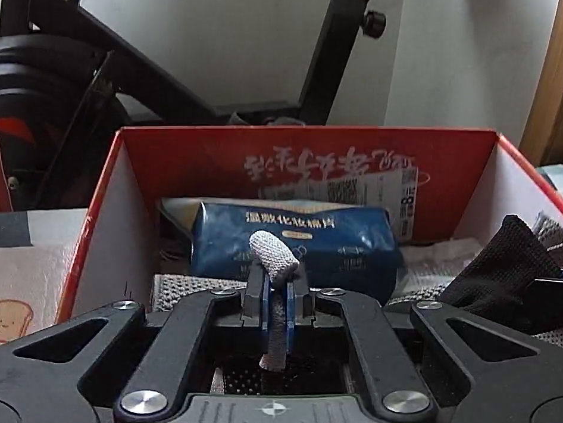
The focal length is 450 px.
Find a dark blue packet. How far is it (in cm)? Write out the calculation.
Pixel: (343, 246)
Edges: (193, 228), (402, 259)
Span in pixels = sqrt((402 - 193)^2 + (259 - 228)^2) = 211 px
Real span: about 13.0 cm
Depth = focal length * real span / span in pixels = 450 * 13.0 / 211 = 27.7 cm
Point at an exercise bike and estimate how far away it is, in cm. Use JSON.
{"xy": [52, 74], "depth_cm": 70.8}
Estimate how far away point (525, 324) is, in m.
0.17
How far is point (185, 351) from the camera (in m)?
0.07
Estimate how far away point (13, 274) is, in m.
0.34
